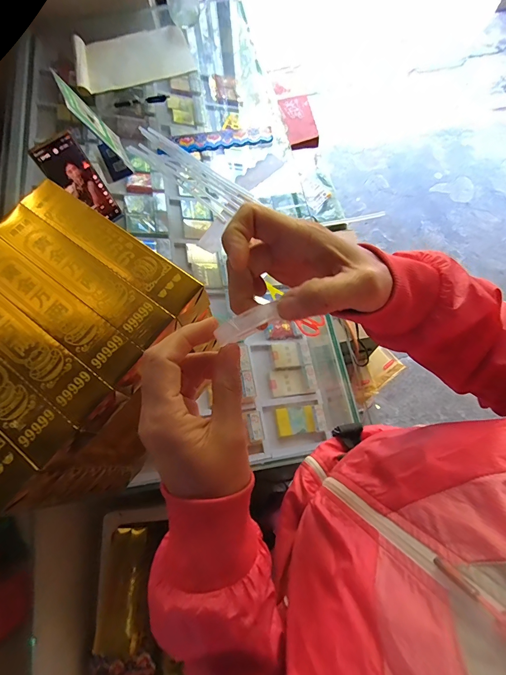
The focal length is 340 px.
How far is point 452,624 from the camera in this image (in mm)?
167

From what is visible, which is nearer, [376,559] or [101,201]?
[376,559]

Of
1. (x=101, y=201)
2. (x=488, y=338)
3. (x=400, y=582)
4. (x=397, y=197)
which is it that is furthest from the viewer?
(x=397, y=197)

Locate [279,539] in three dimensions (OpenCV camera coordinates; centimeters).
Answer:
(3.2, 24.2, 41.0)

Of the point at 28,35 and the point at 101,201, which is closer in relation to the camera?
the point at 101,201

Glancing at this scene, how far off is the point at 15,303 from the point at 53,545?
0.696 meters

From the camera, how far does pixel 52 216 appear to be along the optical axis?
1.197 ft

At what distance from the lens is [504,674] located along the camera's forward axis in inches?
5.72

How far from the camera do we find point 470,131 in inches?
66.97

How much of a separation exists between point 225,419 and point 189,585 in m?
0.102

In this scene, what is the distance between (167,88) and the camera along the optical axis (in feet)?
3.069

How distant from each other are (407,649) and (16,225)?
0.470 m

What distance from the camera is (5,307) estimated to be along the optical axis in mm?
331

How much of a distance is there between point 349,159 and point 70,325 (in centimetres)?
171.3

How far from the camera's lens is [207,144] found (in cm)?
71.3

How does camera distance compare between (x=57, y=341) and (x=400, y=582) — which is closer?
(x=400, y=582)

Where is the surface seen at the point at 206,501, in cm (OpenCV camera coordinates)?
(-2.8, 9.8, 20.5)

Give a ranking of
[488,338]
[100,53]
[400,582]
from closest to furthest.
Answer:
[400,582] < [488,338] < [100,53]

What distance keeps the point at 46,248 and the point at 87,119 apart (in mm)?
400

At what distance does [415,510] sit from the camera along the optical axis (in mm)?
219

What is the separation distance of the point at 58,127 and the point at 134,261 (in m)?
0.694

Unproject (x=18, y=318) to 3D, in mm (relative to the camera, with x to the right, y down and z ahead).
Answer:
(-225, -18, 327)

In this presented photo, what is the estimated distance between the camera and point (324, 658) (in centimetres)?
19.4
